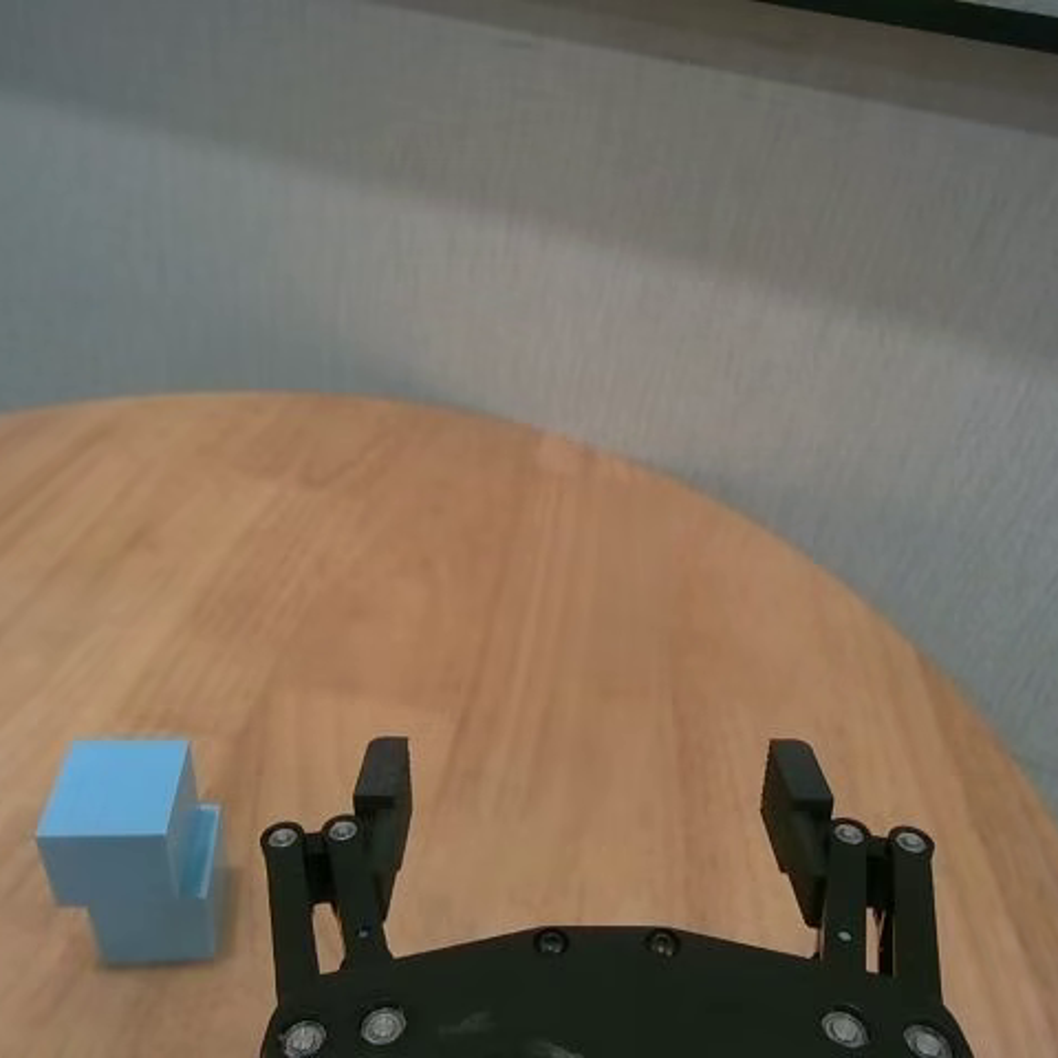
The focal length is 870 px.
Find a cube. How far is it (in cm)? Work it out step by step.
Location: (117, 821)
Opposite edges: (116, 741), (116, 904)
Size in the image = 904 − 741 = 163 px
True size ≈ 4.1 cm
Distance = focal length × true size / size in the image = 870 × 4.1 / 163 = 21.9 cm
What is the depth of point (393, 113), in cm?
47.0
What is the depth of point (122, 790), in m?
0.217
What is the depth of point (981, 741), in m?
0.356
